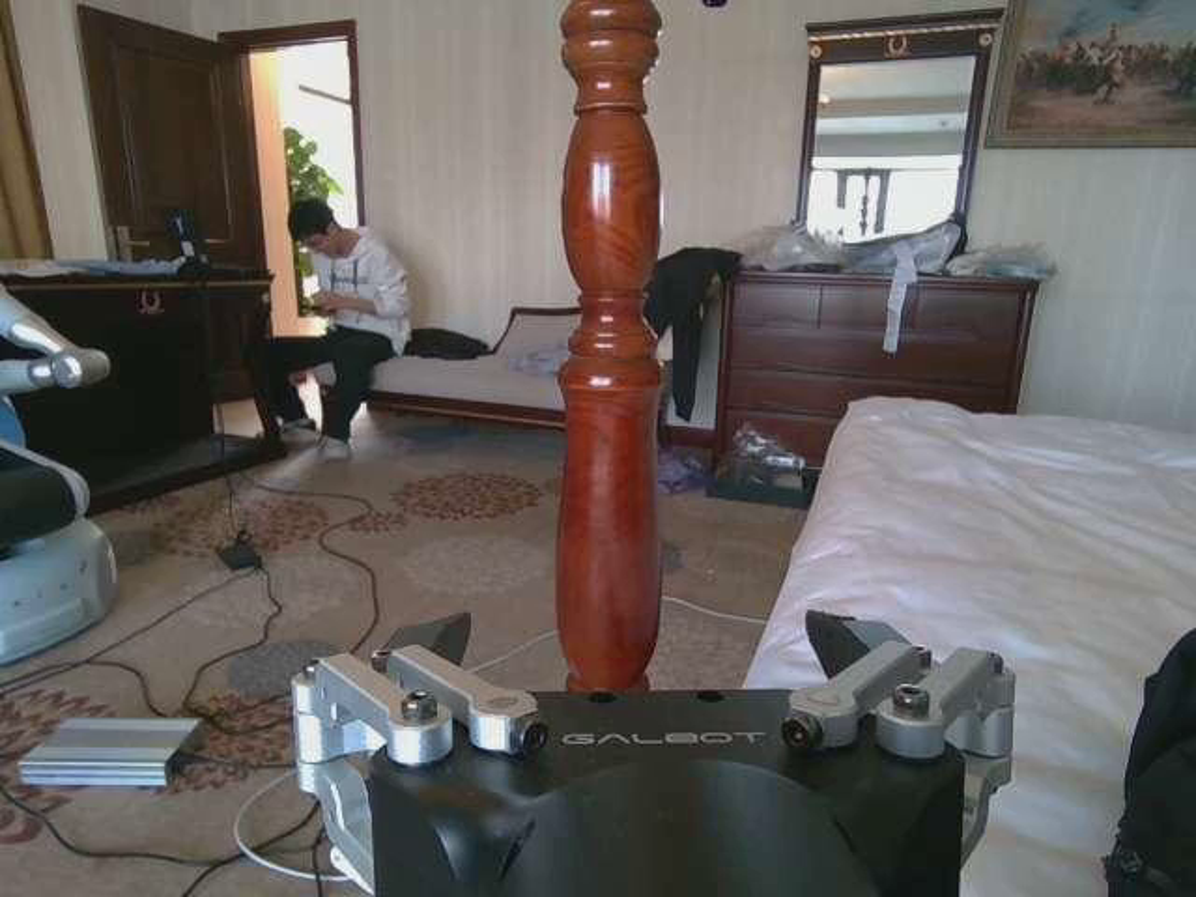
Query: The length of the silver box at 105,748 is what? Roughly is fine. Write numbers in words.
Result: twenty-five centimetres
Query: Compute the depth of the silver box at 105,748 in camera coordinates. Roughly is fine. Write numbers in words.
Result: one hundred thirty-one centimetres
